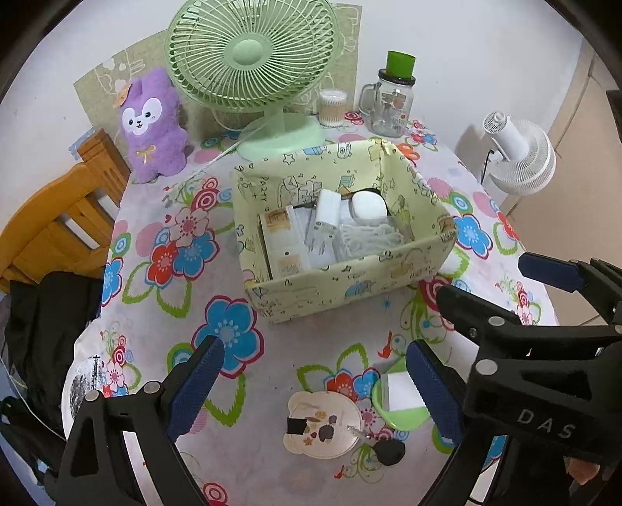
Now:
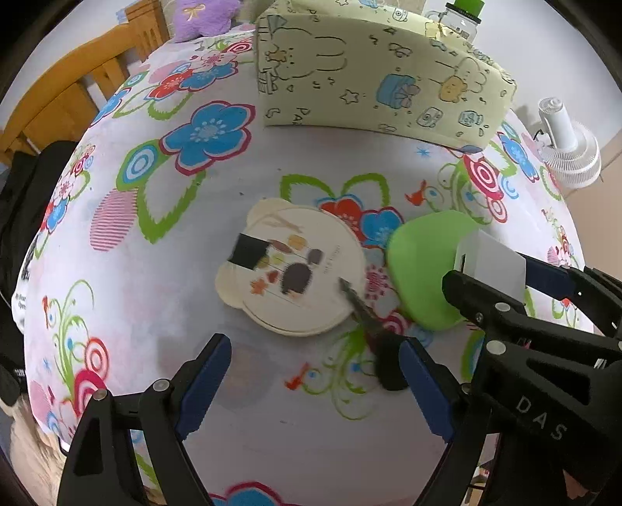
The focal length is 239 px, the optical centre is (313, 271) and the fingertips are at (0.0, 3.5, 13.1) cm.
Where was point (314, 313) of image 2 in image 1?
[340, 444]
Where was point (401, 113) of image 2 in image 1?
[365, 293]
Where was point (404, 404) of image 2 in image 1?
[399, 468]
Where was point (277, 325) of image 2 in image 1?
[324, 456]
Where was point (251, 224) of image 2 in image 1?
[292, 411]
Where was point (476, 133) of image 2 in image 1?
[426, 273]
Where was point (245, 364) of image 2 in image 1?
[311, 475]
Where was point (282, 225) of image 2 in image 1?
[309, 407]
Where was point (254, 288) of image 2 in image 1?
[306, 443]
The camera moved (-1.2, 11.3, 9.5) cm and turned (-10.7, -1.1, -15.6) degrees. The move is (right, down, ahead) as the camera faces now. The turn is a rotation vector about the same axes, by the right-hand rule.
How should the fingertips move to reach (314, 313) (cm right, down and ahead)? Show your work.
Same point in image 1: (340, 444)
Lens distortion: too large to triangulate
Depth by eye: about 12.1 cm
Right of the camera = (x - centre x) * depth / focal length = (314 - 313) * 12.1 / 239 = 0.1 cm
Down from the camera = (y - centre y) * depth / focal length = (313 - 271) * 12.1 / 239 = 2.1 cm
Offset = (right, down, depth) - fingertips = (0.1, 2.1, 12.1) - (0.0, 3.5, 13.1) = (0.1, -1.4, -1.0) cm
Would the fingertips close on that exact spot? maybe
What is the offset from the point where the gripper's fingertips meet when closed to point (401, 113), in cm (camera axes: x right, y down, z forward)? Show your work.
Same point in image 1: (365, 293)
Lens distortion: too large to triangulate
Depth by eye: about 14.3 cm
Right of the camera: about 6.7 cm
Down from the camera: about -12.0 cm
Offset = (right, down, depth) - fingertips = (6.7, -12.0, 14.3) - (0.0, 3.5, 13.1) = (6.7, -15.5, 1.2) cm
Would the fingertips close on that exact spot? no
